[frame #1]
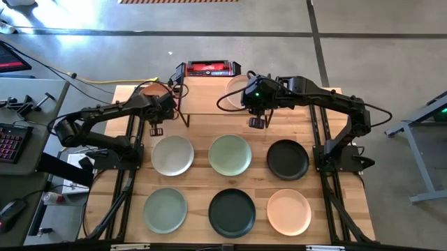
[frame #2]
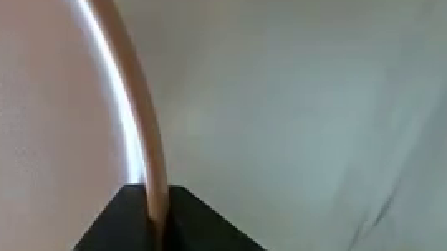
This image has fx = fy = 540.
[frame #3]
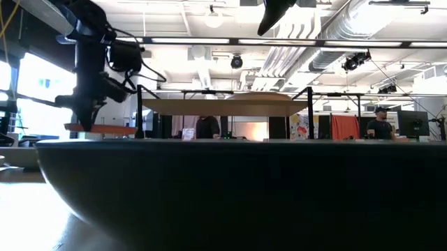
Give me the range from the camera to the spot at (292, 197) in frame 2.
It's roughly 18.1 cm from the lens.
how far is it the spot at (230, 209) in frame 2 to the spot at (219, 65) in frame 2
I get 5.2 cm.
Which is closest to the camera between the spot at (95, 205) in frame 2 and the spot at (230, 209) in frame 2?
Pretty sure it's the spot at (95, 205) in frame 2.
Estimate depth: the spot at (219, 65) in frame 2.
16.6 cm from the camera.
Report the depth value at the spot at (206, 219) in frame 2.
I'd say 8.9 cm.
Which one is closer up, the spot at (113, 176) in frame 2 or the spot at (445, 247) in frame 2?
The spot at (113, 176) in frame 2 is closer to the camera.
